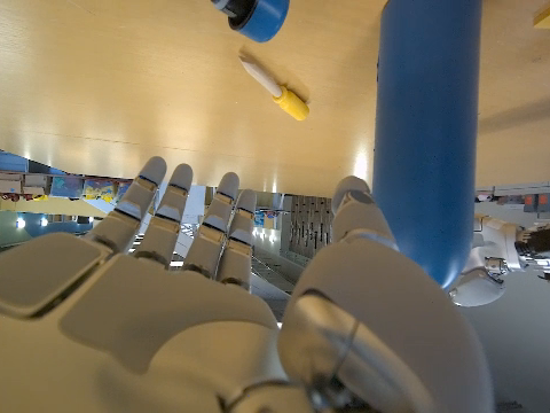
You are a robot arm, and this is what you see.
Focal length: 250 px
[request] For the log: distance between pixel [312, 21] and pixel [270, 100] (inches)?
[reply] Approx. 6.1 inches.
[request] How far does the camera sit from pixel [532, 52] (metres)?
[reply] Approx. 0.289 metres.
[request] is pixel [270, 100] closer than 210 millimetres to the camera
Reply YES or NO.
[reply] NO.
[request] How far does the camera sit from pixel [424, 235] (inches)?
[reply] Approx. 7.6 inches.
